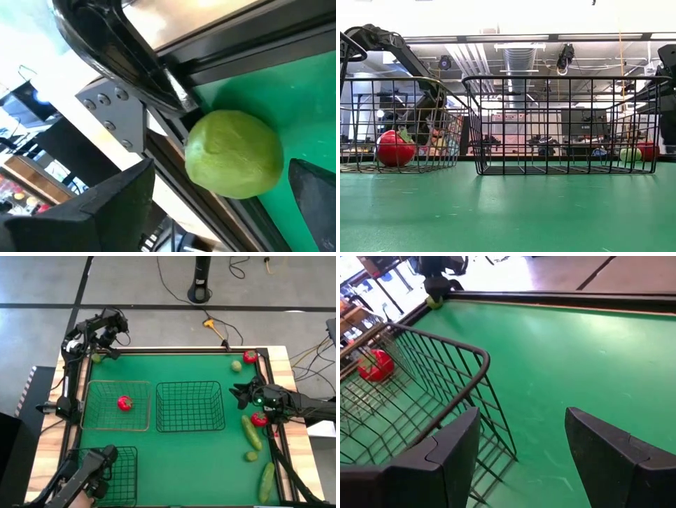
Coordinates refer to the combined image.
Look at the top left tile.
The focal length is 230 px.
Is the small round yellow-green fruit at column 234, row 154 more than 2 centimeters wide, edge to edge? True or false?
True.
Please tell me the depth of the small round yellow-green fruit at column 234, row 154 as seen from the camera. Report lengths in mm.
103 millimeters, roughly.
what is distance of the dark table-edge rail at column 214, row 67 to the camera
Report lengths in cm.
Close to 9.5 centimeters.
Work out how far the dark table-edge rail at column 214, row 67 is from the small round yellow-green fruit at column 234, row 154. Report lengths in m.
That's roughly 0.039 meters.
